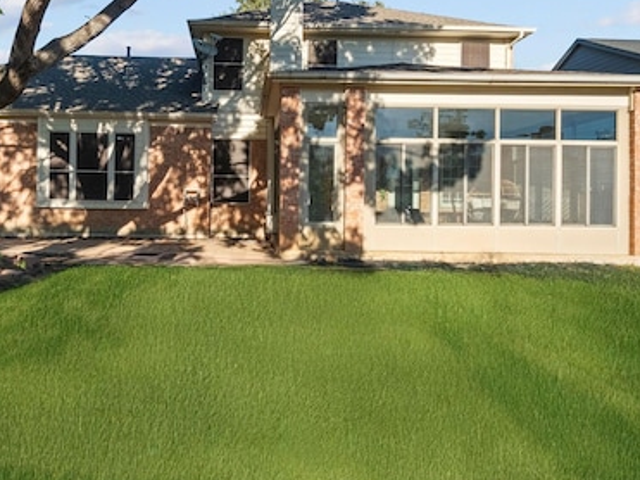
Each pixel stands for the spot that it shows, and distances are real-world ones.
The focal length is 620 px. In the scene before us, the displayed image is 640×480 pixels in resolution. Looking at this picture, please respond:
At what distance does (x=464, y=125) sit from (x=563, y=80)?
1.90 meters

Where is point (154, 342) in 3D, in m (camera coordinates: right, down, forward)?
(-1.65, 1.02, 6.08)

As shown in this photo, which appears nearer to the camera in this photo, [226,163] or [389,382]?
[389,382]

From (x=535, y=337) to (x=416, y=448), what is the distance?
110 inches

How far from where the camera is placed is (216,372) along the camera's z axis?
5.56 metres

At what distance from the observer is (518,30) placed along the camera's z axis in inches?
664

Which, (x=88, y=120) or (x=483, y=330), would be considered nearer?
(x=483, y=330)

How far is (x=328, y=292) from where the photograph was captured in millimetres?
7665

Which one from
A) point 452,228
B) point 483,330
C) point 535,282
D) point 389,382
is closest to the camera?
point 389,382

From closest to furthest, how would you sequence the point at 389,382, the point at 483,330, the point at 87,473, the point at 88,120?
the point at 87,473
the point at 389,382
the point at 483,330
the point at 88,120

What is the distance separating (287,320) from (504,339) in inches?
88.9

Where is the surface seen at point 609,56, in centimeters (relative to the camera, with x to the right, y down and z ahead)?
(958, -617, 2163)

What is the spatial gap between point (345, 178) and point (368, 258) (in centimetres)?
157

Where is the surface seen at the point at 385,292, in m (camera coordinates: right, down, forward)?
(0.78, 0.63, 7.77)

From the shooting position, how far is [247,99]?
1618 centimetres

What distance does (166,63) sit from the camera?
19.6 m

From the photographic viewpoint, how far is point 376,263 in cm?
1174

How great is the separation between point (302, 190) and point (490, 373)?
21.7ft

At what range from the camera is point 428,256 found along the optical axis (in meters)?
12.2

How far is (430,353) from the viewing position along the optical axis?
629 cm

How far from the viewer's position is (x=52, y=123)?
15156 millimetres

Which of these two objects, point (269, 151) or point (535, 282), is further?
point (269, 151)

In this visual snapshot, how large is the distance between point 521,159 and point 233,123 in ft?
23.6
